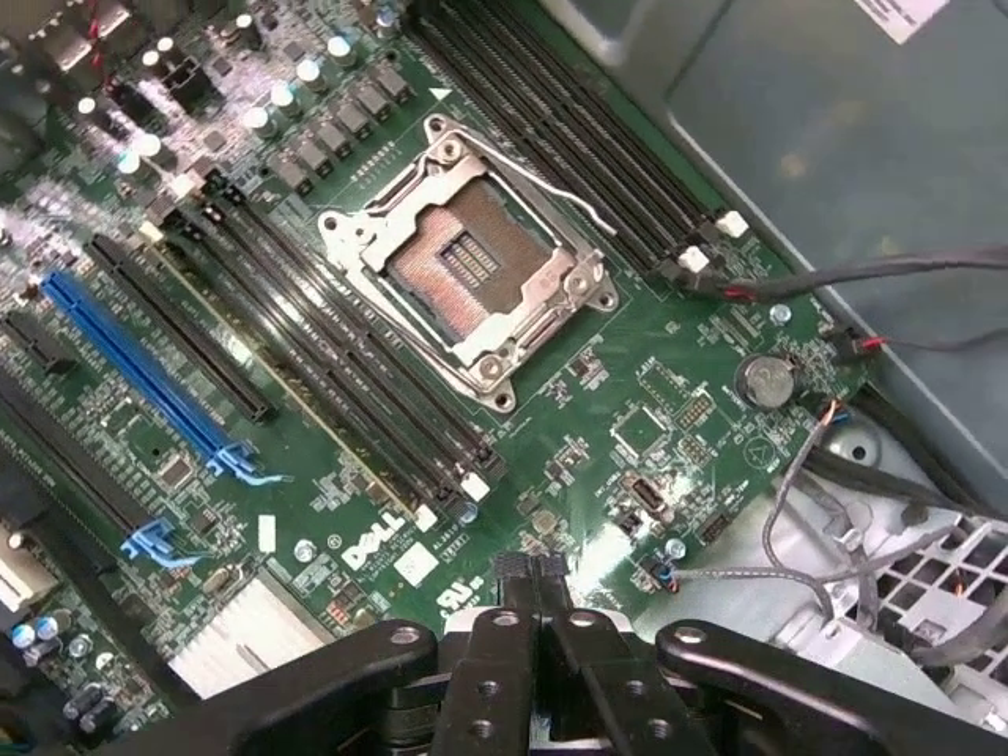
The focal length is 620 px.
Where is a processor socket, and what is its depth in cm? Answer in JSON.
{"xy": [460, 252], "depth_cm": 23.8}
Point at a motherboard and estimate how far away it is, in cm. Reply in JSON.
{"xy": [352, 337], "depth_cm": 23.5}
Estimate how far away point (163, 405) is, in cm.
22.2
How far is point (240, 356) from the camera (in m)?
0.23
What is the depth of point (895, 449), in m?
0.26
